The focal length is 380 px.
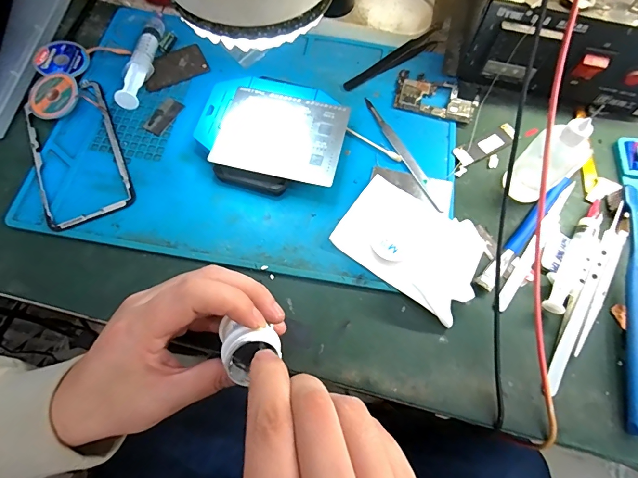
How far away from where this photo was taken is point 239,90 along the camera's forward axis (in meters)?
0.325

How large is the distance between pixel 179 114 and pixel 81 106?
0.289ft

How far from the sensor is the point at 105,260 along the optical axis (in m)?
0.292

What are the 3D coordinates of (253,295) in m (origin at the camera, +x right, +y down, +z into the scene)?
(-0.040, 0.034, 0.228)

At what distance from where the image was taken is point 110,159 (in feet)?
1.057

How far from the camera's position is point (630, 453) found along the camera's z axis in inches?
9.70

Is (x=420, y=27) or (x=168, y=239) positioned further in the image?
(x=420, y=27)

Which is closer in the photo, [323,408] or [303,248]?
[323,408]

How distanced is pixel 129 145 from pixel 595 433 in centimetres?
41.8

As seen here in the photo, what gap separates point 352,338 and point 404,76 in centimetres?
25.0

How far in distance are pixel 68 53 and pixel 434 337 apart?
41.3 cm

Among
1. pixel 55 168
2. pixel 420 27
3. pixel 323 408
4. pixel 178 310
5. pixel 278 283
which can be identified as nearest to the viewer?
pixel 323 408

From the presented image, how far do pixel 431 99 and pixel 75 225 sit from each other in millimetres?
324

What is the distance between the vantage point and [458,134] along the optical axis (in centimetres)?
34.0

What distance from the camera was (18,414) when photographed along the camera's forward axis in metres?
0.225

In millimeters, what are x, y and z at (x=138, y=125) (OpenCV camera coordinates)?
(-161, -101, 336)

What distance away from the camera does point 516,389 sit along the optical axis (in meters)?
0.262

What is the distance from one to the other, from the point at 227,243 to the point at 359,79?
0.663 ft

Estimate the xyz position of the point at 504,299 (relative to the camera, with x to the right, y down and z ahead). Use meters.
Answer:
(0.140, 0.046, 0.284)

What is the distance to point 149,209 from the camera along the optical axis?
306 millimetres

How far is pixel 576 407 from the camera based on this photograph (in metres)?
0.258

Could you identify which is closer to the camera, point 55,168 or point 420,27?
point 55,168

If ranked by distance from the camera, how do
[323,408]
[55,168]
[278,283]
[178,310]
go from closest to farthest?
1. [323,408]
2. [178,310]
3. [278,283]
4. [55,168]
